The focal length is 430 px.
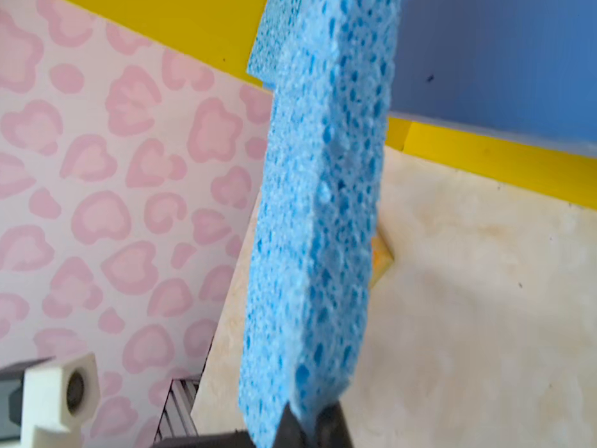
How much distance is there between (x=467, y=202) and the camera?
29.5cm

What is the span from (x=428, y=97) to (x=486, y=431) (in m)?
0.199

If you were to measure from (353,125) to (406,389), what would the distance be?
10.42 inches

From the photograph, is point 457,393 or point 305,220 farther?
point 457,393

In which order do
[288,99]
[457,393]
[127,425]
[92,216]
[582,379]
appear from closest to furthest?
[288,99], [582,379], [457,393], [92,216], [127,425]

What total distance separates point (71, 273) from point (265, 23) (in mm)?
462

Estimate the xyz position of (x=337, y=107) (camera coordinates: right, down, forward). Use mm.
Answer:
(8, -23, 87)

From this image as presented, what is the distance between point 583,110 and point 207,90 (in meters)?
0.559

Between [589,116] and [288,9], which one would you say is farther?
[288,9]

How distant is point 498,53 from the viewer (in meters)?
0.125

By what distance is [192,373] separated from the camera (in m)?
0.696

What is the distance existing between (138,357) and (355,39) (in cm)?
64.9

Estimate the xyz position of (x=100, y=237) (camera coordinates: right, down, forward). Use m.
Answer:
(-0.263, 0.014, 0.586)

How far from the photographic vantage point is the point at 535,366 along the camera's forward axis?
241 mm

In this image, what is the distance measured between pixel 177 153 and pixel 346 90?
0.551 metres

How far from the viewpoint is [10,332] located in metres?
0.565

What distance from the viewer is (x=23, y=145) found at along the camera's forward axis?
20.45 inches

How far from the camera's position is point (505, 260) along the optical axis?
0.265m

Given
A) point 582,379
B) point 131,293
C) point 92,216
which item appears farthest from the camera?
point 131,293

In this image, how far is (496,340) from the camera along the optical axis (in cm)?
26.2

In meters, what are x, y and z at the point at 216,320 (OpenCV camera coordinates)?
(-0.126, 0.136, 0.693)

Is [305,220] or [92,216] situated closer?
[305,220]

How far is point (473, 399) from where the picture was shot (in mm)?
269
